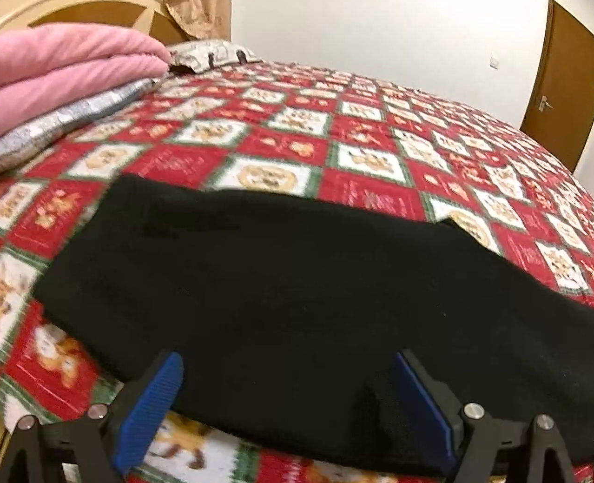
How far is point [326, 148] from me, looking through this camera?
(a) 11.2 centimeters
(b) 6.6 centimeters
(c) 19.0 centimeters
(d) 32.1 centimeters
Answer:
d
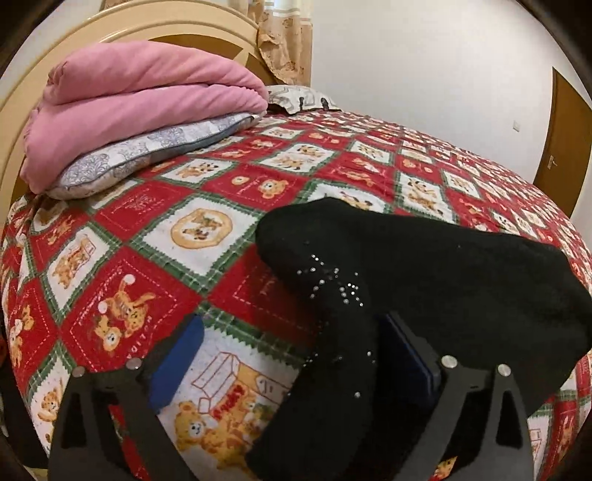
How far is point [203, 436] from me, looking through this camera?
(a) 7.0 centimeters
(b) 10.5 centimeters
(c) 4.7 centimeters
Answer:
a
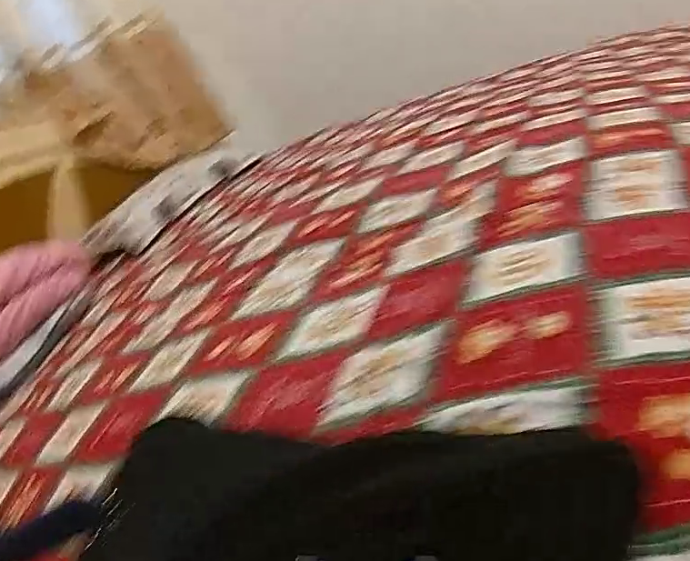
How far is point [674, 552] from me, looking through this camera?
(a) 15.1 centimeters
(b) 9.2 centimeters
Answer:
a
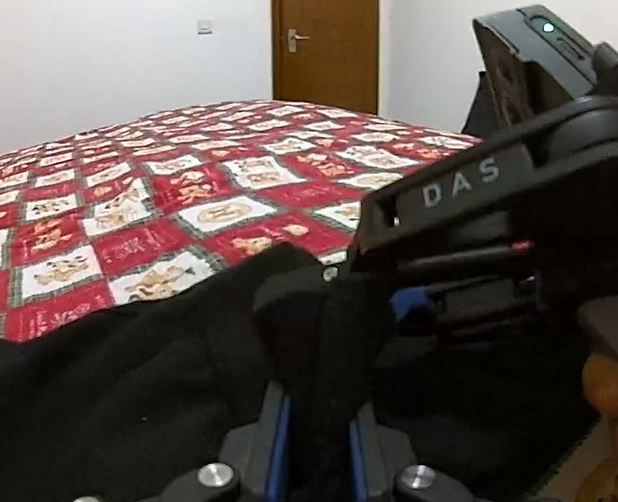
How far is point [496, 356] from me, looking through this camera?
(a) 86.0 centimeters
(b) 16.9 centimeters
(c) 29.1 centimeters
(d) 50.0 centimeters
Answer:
b
